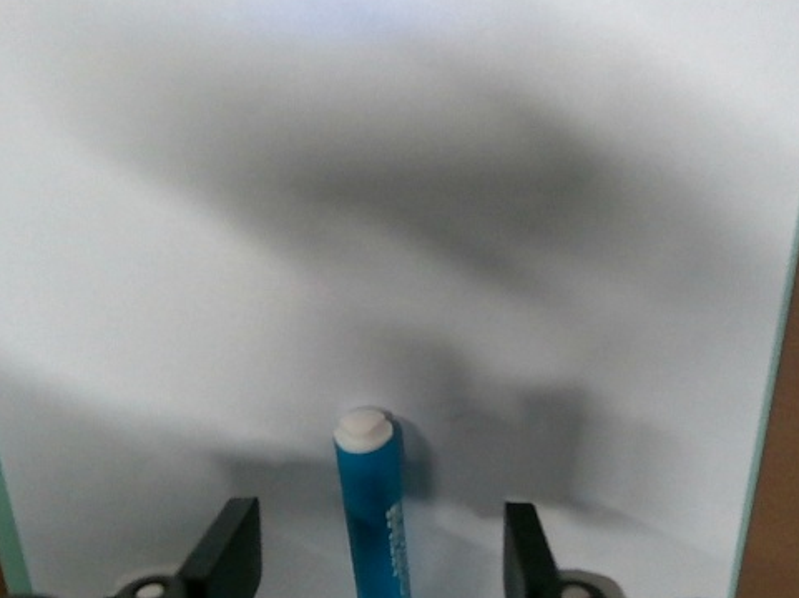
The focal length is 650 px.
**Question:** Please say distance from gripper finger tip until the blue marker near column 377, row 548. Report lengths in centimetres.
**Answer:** 0.6 cm

